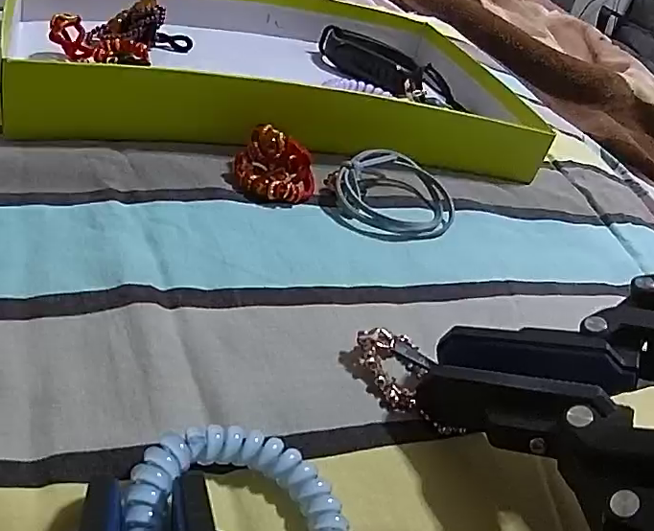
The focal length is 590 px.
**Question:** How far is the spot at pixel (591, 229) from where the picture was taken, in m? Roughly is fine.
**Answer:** Around 0.31 meters.

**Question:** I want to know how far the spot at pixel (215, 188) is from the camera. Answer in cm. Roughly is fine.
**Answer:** The camera is 21 centimeters from the spot at pixel (215, 188).

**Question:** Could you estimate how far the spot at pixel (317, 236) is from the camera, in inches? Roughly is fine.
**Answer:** Close to 8 inches.

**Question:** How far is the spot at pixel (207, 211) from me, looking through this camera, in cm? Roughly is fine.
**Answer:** The depth is 20 centimeters.

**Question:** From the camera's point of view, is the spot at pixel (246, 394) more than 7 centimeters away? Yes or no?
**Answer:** yes

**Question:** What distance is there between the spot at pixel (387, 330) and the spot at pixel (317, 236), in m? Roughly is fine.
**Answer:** Close to 0.05 meters.

